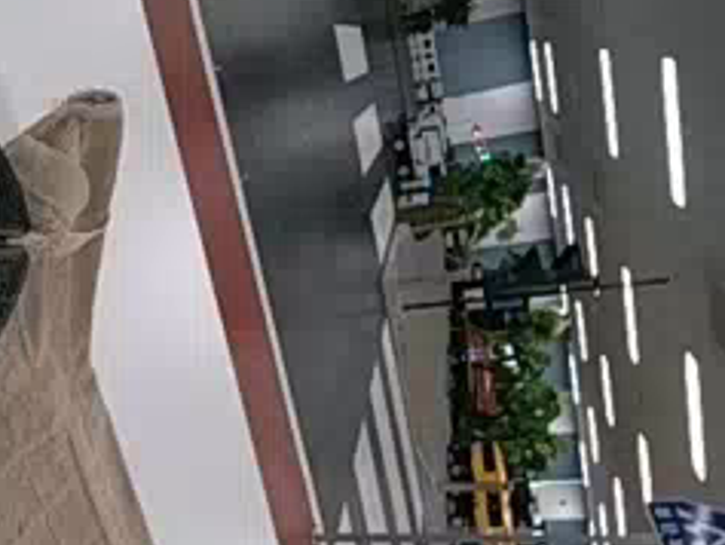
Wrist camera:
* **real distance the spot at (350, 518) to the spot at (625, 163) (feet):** 17.7
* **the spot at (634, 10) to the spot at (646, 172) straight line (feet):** 5.1
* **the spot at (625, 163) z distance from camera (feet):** 25.6
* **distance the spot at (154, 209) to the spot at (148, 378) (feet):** 0.4
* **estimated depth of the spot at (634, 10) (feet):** 21.4
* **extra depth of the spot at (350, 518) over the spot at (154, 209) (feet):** 12.4
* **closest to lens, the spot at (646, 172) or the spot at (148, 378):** spot at (148, 378)
